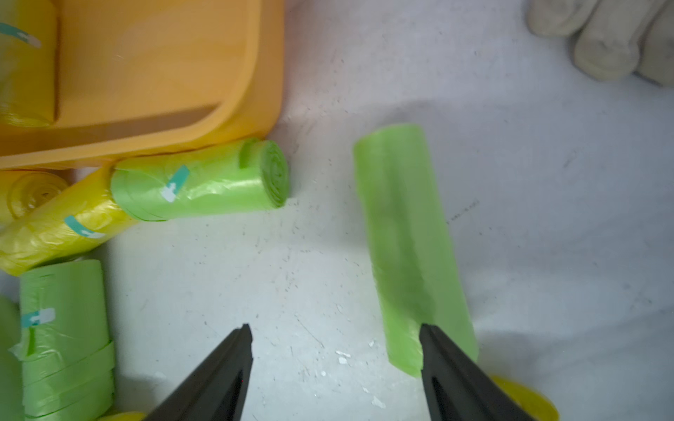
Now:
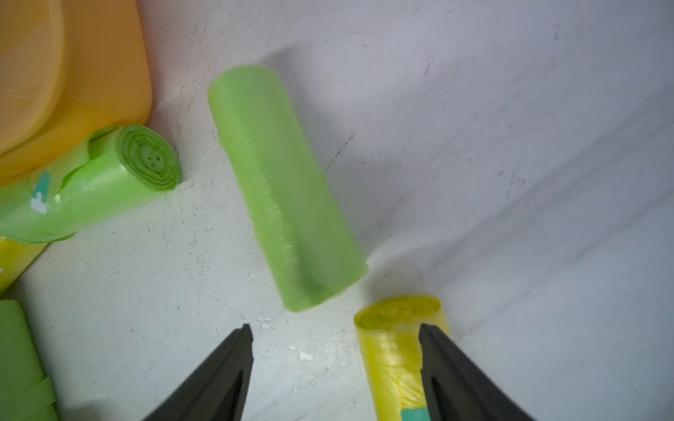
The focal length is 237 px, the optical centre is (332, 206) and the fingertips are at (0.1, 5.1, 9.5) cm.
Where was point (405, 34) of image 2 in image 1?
[551, 121]
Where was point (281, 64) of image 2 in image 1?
[414, 115]
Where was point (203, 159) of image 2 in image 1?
[313, 182]
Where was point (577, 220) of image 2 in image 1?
out of view
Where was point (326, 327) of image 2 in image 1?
[406, 381]
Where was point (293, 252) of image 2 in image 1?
[412, 309]
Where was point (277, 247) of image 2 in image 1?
[398, 300]
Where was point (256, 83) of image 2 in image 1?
[408, 142]
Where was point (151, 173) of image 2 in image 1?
[274, 189]
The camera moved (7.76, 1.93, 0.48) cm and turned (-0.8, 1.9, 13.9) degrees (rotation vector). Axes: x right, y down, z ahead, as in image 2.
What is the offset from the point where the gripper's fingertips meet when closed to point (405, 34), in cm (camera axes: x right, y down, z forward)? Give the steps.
In image 1: (551, 121)
Lens distortion: small
Corrected for the turn = (551, 121) rotated by (0.8, -1.9, -13.9) degrees = (512, 71)
Shift in x = 512 - 405 = 107 px
Pixels from centre = 512 - 332 = 180 px
Depth = (focal length × move right - pixels from centre × move ahead) / shift = (237 × 7.76 - 180 × 0.48) / 107 = (1839.12 - 86.4) / 107 = 1752.72 / 107 = 16.4 cm
Right of the camera ≈ 5.1 cm
Down from the camera ≈ -11.1 cm
From the fingertips = (right, down, depth) - fingertips = (5.1, -11.1, 16.4) - (0.1, 5.1, 9.5) = (5.0, -16.2, 6.9) cm
Would closing now pinch that exact spot? no
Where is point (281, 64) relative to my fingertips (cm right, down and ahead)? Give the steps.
In image 1: (414, 115)
Lens distortion: small
Corrected for the turn = (414, 115) rotated by (0.8, -1.9, -13.9) degrees = (381, 96)
Shift in x = 381 - 281 = 100 px
Pixels from centre = 381 - 332 = 49 px
Depth = (focal length × move right - pixels from centre × move ahead) / shift = (237 × 7.76 - 49 × 0.48) / 100 = (1839.12 - 23.52) / 100 = 1815.6 / 100 = 18.2 cm
Right of the camera ≈ -4.0 cm
Down from the camera ≈ -10.2 cm
From the fingertips = (right, down, depth) - fingertips = (-4.0, -10.2, 18.2) - (0.1, 5.1, 9.5) = (-4.1, -15.3, 8.7) cm
Would closing now pinch that exact spot? no
